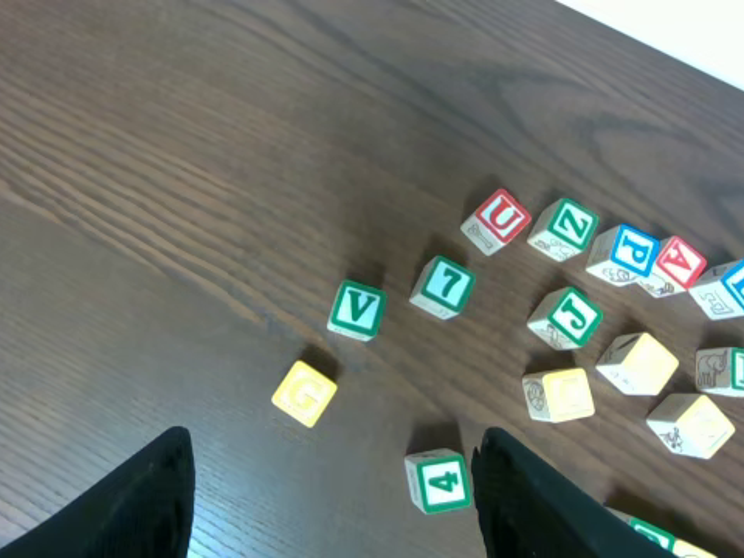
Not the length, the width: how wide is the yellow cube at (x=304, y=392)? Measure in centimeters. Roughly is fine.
3

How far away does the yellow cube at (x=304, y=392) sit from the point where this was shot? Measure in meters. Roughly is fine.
0.30

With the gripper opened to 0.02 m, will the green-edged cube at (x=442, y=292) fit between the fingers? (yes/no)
No.

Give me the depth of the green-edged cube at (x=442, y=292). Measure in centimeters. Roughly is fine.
32

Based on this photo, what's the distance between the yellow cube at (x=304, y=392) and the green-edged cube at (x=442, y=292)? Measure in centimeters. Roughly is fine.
11

